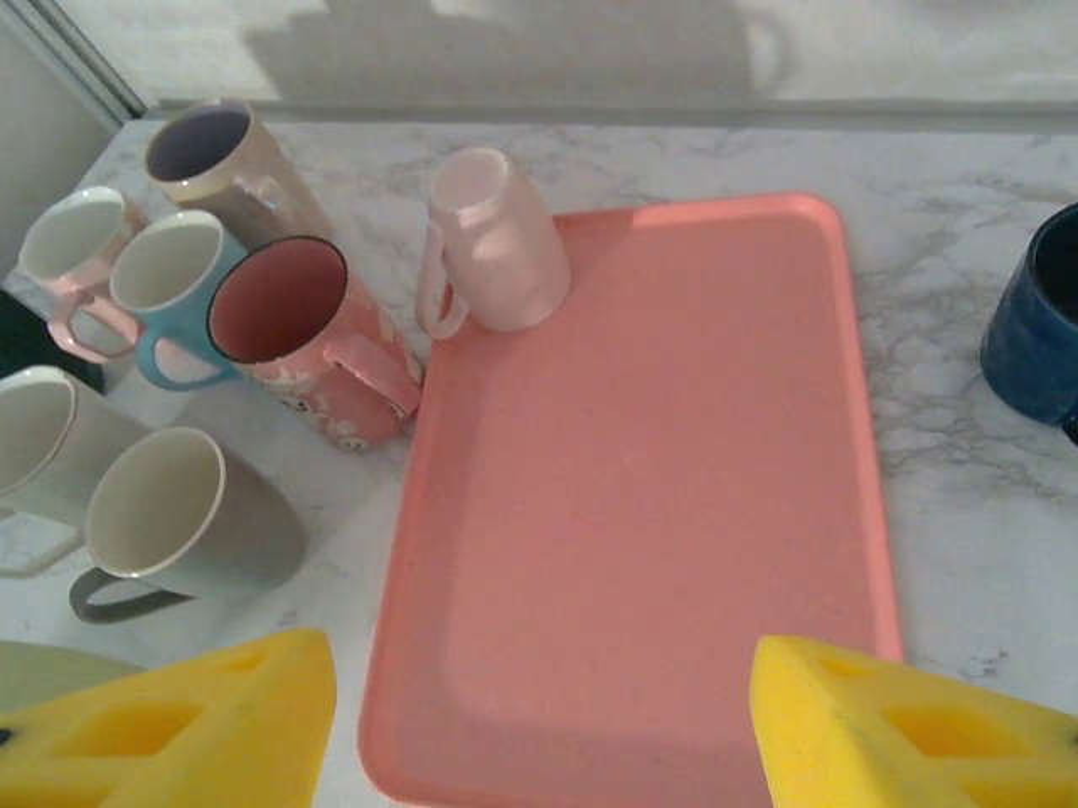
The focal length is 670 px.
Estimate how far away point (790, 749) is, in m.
0.08
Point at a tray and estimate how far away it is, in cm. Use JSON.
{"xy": [640, 505], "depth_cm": 37.8}
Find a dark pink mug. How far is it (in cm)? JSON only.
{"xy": [287, 303], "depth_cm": 41.2}
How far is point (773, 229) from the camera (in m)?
0.44
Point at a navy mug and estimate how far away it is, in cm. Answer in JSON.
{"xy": [1036, 320], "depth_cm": 30.0}
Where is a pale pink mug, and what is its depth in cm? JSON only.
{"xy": [497, 236], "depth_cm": 38.7}
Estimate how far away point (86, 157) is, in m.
0.74
